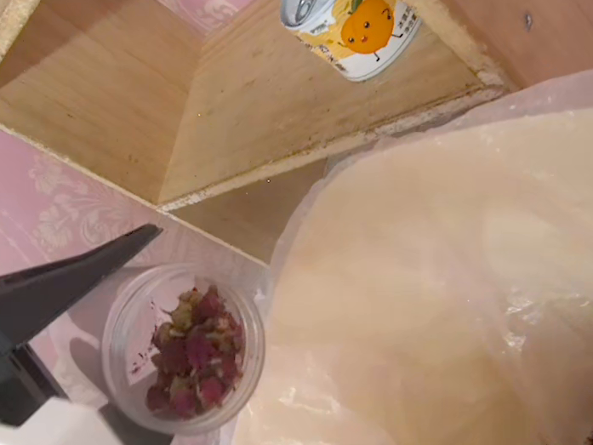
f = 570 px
- camera distance difference the spot at (35, 219) vs the spot at (71, 444): 53.5 centimeters.
- the spot at (583, 367) to the spot at (315, 244) depth separation: 7.9 centimeters.
- depth of the spot at (83, 141): 56.2 centimeters.
- the spot at (196, 39) distance to camera: 67.1 centimeters.
- viewer distance to the spot at (63, 61): 56.0 centimeters.
- the spot at (83, 141)–the spot at (583, 367) distance: 46.0 centimeters.
